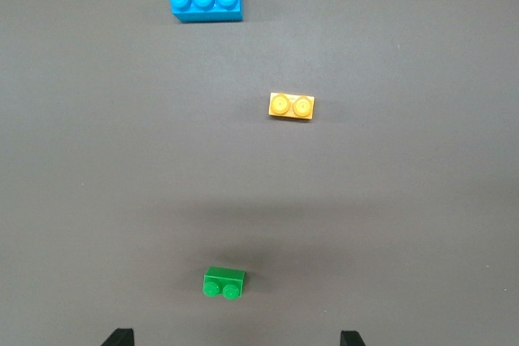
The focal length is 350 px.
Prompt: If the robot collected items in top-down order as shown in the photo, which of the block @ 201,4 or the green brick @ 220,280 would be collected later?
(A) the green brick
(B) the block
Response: (A)

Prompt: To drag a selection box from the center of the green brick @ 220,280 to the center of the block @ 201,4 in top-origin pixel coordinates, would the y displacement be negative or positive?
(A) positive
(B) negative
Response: (B)

